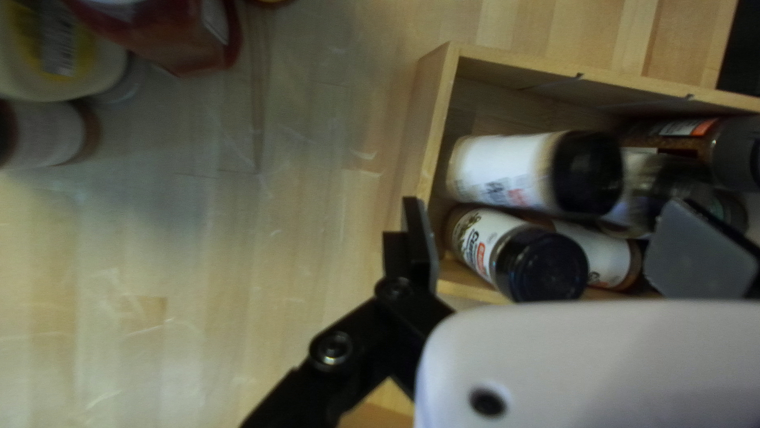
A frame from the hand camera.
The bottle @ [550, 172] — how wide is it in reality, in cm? 4.1 cm
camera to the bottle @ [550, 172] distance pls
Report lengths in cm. 21.4 cm
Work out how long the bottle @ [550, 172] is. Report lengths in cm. 10.1 cm
